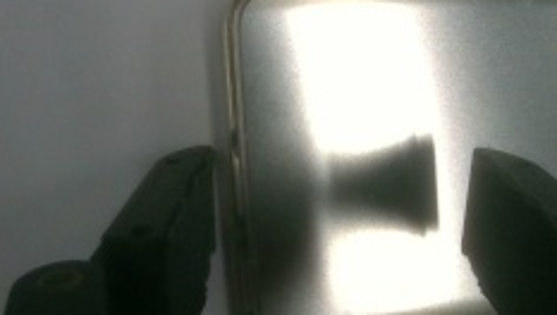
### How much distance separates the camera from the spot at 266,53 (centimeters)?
Approximately 10.8 cm.

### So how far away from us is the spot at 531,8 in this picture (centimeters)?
Maybe 11.7 cm.

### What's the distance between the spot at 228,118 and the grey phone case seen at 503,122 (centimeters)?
Just about 6.4 cm.

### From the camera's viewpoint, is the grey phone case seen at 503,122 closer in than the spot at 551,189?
No

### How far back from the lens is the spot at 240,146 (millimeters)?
Depth: 110 mm.

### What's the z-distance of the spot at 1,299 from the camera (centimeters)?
I'd say 10.6 cm.

